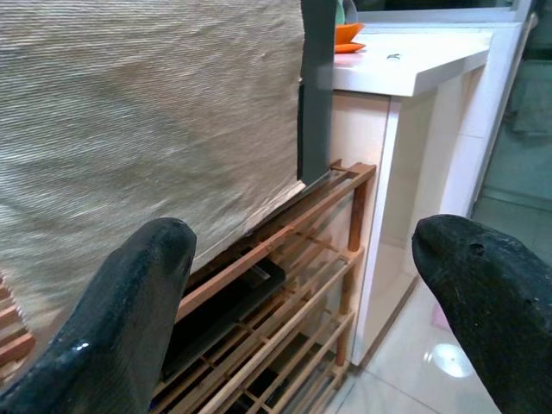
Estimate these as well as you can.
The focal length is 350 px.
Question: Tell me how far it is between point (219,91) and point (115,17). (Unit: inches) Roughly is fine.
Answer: About 4 inches.

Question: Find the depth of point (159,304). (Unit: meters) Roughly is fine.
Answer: About 0.08 meters.

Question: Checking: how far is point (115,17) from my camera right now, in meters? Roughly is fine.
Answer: About 0.22 meters.

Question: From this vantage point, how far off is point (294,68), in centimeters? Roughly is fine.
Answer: About 37 centimeters.

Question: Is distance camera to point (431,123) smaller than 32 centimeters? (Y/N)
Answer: N.

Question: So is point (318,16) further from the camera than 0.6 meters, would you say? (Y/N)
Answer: N.

